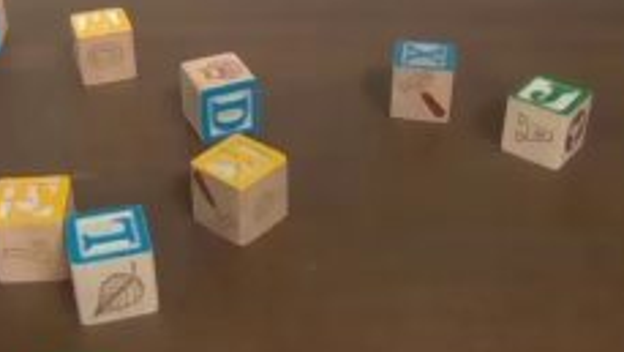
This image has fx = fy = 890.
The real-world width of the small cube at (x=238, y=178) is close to 1.6 inches.
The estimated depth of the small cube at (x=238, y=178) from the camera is 14.3 inches.
